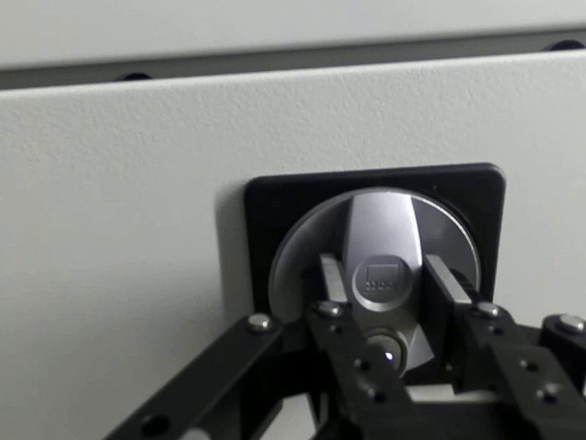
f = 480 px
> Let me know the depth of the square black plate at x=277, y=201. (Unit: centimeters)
Approx. 15.5 centimeters.
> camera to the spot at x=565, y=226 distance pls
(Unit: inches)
Approx. 6.5 inches.
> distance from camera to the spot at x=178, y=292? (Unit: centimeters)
Approx. 16.9 centimeters.
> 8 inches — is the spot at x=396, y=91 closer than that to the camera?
Yes.
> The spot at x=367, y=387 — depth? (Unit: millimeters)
Approx. 89 millimeters.
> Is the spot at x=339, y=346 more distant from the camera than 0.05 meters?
Yes.
